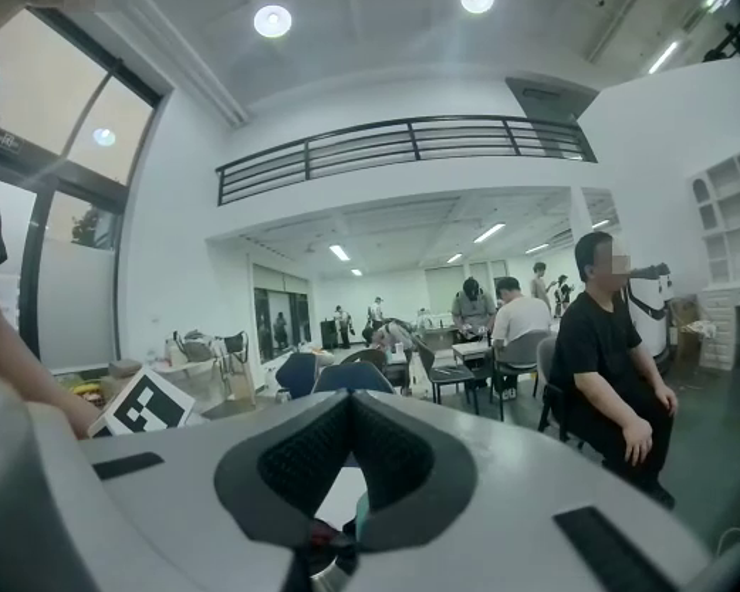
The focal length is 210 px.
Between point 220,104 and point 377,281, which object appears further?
point 377,281

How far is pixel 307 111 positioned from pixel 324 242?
99.00 inches

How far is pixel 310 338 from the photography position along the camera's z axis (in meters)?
5.757

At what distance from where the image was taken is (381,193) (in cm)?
243.9

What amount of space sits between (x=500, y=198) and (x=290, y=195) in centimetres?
335.7

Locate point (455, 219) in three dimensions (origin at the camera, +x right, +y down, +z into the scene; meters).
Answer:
(1.603, -1.405, 3.750)

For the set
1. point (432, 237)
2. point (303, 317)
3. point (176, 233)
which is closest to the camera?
point (176, 233)

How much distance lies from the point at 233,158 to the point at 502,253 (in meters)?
7.775

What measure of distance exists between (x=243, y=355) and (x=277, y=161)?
9.410 ft

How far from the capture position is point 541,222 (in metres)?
4.253

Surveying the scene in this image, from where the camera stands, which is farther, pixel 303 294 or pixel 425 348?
pixel 303 294

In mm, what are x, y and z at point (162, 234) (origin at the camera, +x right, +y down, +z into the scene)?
(-2549, -729, 1899)

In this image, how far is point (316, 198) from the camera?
250.1cm

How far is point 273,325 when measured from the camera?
15.944 ft

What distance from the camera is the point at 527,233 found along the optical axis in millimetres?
4973

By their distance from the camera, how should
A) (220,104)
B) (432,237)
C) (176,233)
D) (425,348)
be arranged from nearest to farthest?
(425,348), (176,233), (220,104), (432,237)

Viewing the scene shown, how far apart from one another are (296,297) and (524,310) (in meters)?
5.216

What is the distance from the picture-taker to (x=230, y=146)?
291.2 cm

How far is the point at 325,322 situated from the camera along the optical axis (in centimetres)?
577.1

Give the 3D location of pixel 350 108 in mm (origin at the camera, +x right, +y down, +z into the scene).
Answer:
(-264, -3059, 2782)

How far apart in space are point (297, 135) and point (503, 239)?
18.097ft

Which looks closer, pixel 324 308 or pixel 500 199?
pixel 500 199

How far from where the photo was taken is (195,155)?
7.497 ft
